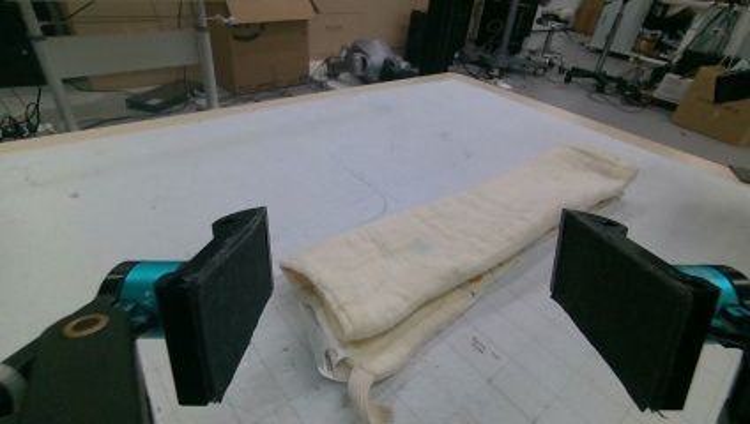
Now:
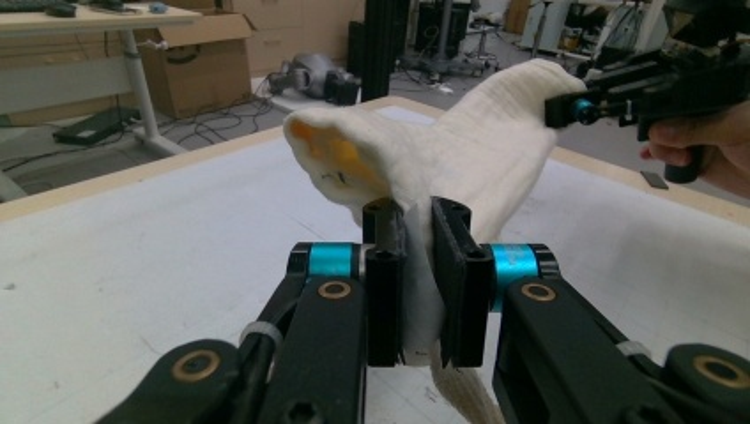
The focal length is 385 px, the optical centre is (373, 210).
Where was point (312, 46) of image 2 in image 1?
[372, 33]
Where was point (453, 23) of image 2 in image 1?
[519, 18]
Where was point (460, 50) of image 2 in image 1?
[524, 47]
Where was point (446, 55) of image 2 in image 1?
[508, 51]
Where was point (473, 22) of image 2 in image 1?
[540, 17]
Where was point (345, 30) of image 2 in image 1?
[407, 19]
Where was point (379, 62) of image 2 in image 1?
[438, 52]
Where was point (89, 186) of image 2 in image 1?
[151, 123]
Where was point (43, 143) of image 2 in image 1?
[116, 108]
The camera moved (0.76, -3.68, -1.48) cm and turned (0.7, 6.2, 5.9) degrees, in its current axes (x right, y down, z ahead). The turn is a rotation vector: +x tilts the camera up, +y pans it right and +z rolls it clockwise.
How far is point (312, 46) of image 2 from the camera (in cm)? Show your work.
In image 1: (372, 33)
Lens distortion: small
With the camera's turn undone = (372, 33) rotated by (-0.7, -6.2, -5.9) degrees = (312, 40)
Parallax in y = 40 - 46 = -6 px, too small to triangulate
Depth by eye ~ 308.6 cm
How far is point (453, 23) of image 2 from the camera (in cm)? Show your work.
In image 1: (519, 18)
Lens distortion: small
With the camera's turn undone = (519, 18) rotated by (-0.7, -6.2, -5.9) degrees = (453, 18)
Parallax in y = 18 - 23 = -5 px, too small to triangulate
Depth by eye ~ 355.7 cm
